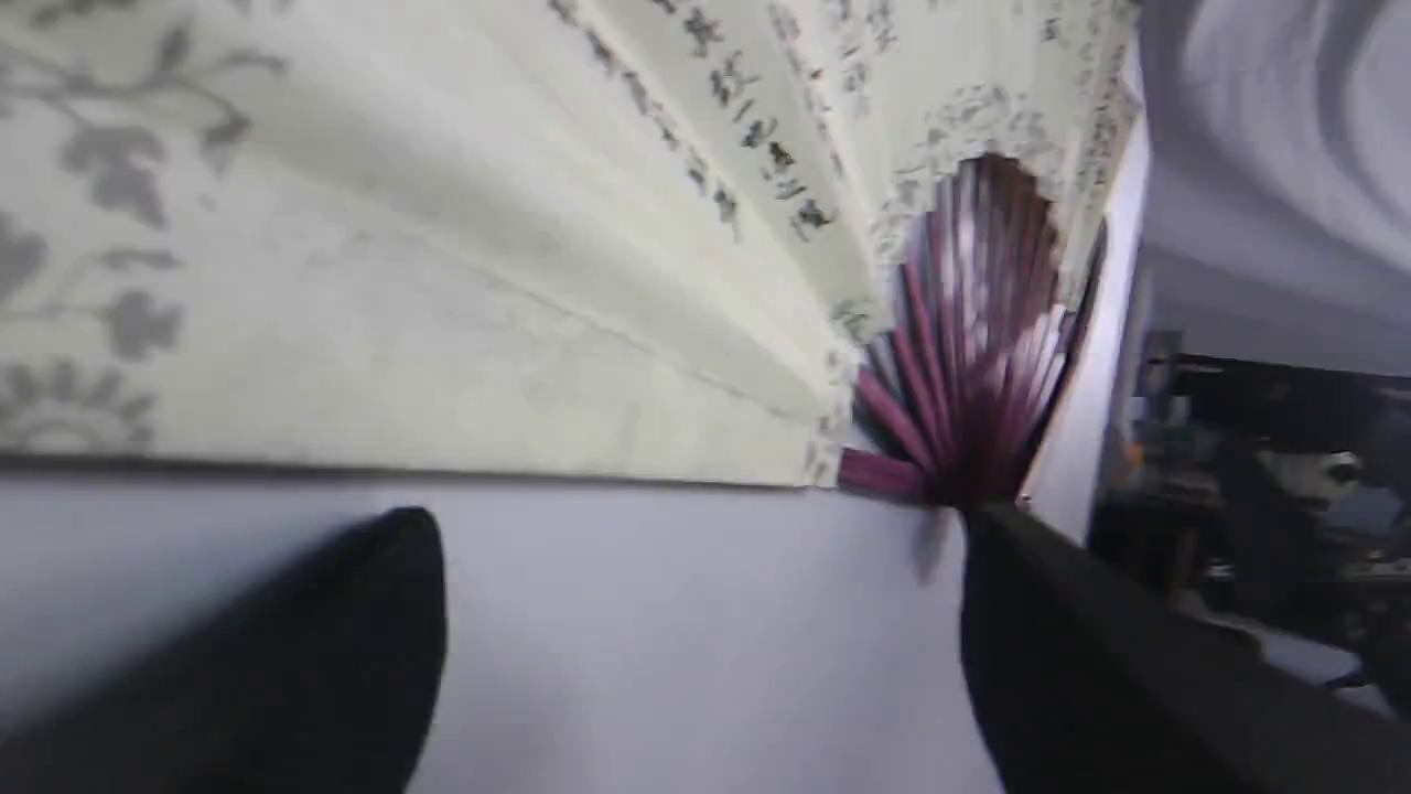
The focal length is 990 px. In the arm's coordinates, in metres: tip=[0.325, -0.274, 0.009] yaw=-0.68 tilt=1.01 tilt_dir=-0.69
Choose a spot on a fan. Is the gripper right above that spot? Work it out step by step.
Fan: pixel (281, 152)
Where the gripper would land: (495, 505)
Gap right in the image ≈ -0.028 m
Gap up in the image ≈ 0.053 m
Image right, in the arm's axes = (cos(yaw), sin(yaw)) = (cos(-0.68), sin(-0.68)) = (0.778, -0.629)
Image up, in the arm's axes = (-sin(yaw), cos(yaw)) = (0.629, 0.778)
Move = gap right × image right + gap up × image up = -0.028 × (0.778, -0.629) + 0.053 × (0.629, 0.778) = (0.012, 0.059) m
Goal = tip + move = (0.325, -0.274) + (0.012, 0.059) = (0.337, -0.215) m
Distance to move = √(0.012² + 0.059²) = 0.060 m
Lined up (within 0.02 m)? 0.060 ≥ 0.02, so no
